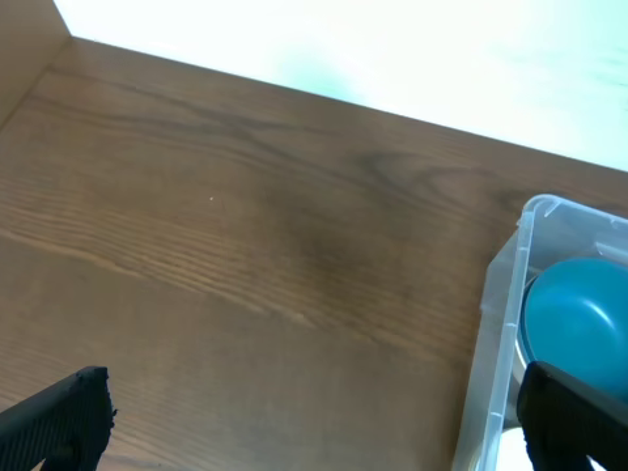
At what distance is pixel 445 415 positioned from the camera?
1.568ft

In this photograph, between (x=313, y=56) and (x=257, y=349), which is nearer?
(x=257, y=349)

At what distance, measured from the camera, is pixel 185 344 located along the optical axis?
490 mm

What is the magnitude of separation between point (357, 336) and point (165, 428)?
0.774ft

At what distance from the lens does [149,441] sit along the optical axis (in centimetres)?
44.5

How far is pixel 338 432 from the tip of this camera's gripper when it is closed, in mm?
410

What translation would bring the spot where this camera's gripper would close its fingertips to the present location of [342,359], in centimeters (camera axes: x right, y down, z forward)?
(3.5, 11.0, 40.1)

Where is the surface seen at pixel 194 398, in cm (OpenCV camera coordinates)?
(-13.3, 18.0, 46.6)

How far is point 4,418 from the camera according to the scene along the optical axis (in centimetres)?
7.1

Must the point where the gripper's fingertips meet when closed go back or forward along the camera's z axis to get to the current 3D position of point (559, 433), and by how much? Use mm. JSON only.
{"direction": "back", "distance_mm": 19}

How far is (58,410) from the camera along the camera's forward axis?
8.0 centimetres

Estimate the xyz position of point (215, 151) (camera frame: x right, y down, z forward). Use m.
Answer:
(-0.142, -0.121, 0.607)

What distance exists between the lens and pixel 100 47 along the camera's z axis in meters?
0.678

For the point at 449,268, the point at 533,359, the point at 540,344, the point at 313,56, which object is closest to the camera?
the point at 533,359

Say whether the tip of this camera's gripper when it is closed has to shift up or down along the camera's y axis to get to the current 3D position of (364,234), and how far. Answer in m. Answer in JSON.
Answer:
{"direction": "up", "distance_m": 0.035}

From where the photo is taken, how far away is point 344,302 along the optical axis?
526mm

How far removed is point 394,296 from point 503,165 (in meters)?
0.273

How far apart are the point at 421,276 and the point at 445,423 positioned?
17.3 cm

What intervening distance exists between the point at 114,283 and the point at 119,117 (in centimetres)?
26.1

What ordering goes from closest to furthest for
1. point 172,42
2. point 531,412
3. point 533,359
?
point 531,412, point 533,359, point 172,42

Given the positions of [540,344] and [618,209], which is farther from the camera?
[618,209]

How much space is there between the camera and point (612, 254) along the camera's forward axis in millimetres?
472

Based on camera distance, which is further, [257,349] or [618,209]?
[618,209]

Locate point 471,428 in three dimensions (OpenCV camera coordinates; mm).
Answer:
(165, 202, 445)

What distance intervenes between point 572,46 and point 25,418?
23.94 inches

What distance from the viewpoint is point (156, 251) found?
21.11 inches

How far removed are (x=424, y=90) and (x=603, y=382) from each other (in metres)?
0.426
